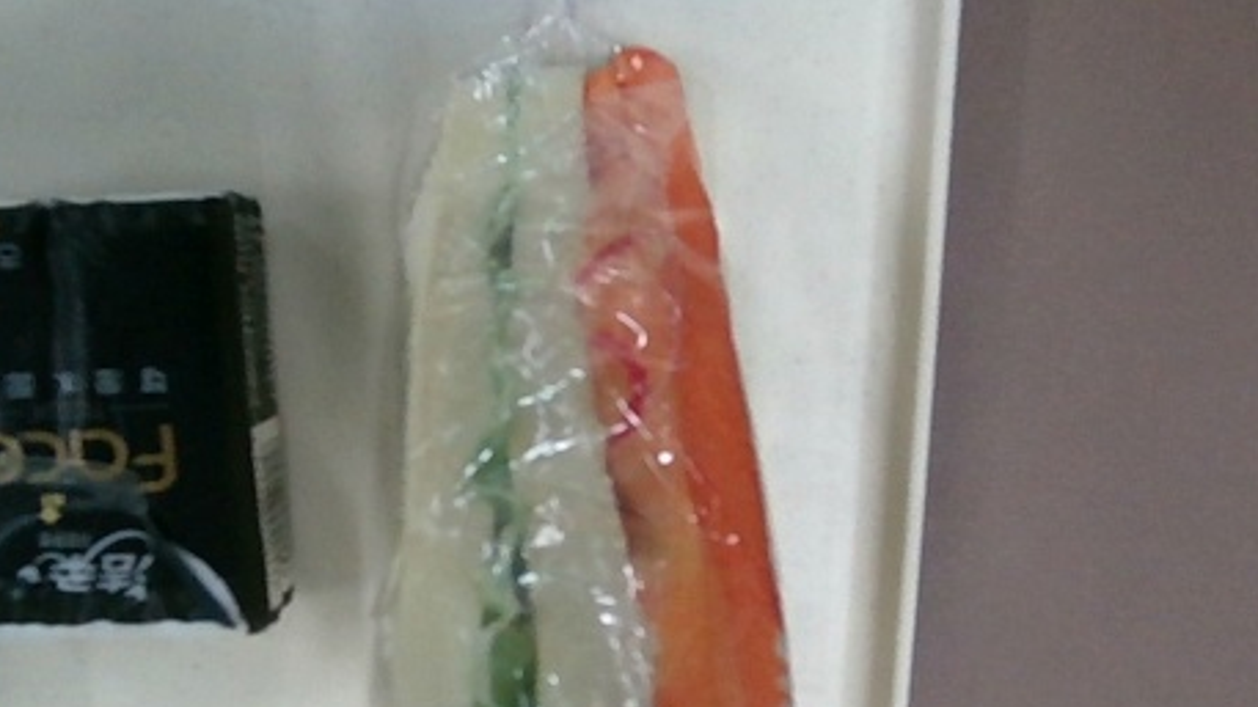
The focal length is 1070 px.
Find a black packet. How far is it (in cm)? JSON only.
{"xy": [89, 356], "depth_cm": 16.4}
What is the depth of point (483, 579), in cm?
12.1
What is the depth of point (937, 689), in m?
0.221
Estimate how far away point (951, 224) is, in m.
0.205
